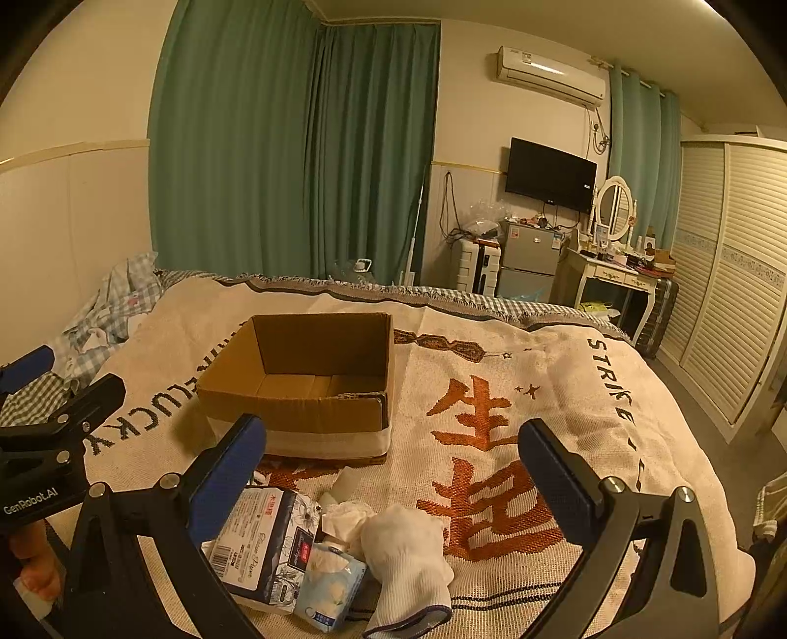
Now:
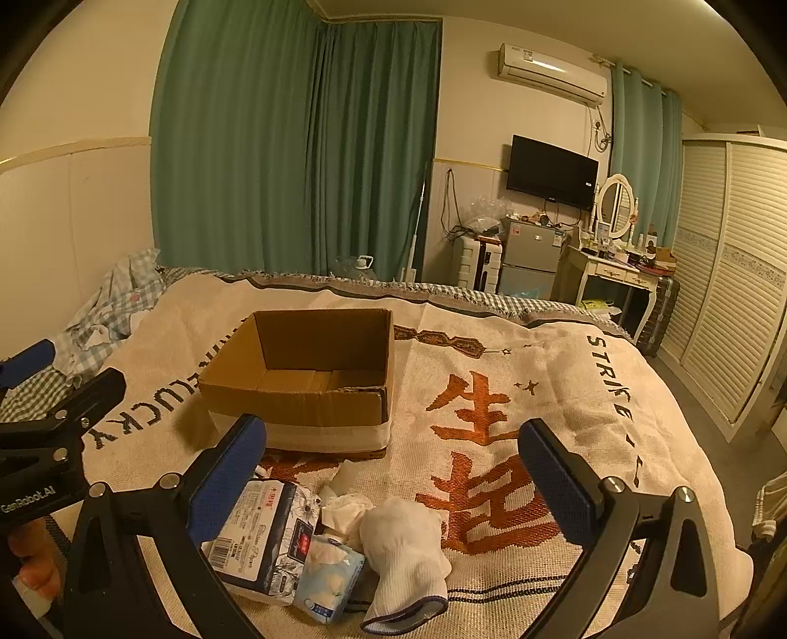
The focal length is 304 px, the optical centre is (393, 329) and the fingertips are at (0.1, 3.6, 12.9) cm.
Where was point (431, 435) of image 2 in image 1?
[431, 440]
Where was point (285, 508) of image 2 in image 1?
[285, 515]
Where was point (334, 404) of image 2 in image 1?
[334, 410]
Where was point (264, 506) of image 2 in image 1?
[264, 514]
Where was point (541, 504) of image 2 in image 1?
[544, 510]
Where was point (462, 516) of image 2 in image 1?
[464, 523]
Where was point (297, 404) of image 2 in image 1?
[296, 411]
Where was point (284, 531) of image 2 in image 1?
[284, 540]
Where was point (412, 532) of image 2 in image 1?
[413, 539]
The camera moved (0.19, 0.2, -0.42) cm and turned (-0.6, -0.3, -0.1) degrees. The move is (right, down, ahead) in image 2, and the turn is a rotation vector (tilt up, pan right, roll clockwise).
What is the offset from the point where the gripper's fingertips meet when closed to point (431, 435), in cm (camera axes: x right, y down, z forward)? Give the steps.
Match in image 1: (431, 440)
Lens distortion: small
Corrected for the turn = (431, 440) rotated by (0.6, 0.3, 0.1) degrees = (432, 437)
Shift in y = 437 - 435 = 2 px, too small to triangulate
Depth by eye ≈ 37.4 cm
Right of the camera ≈ 4.9 cm
Down from the camera ≈ 13.7 cm
From the fingertips = (right, down, depth) - fingertips = (4.9, 13.7, 37.4) - (0.1, 3.6, 12.9) = (4.8, 10.1, 24.5) cm
Between the fingers? no
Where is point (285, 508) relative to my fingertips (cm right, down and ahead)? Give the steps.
Match in image 1: (285, 515)
Lens distortion: too large to triangulate
Depth by eye ≈ 21.0 cm
Right of the camera ≈ -9.0 cm
Down from the camera ≈ 14.9 cm
From the fingertips = (right, down, depth) - fingertips = (-9.0, 14.9, 21.0) - (0.1, 3.6, 12.9) = (-9.1, 11.3, 8.1) cm
Between the fingers? no
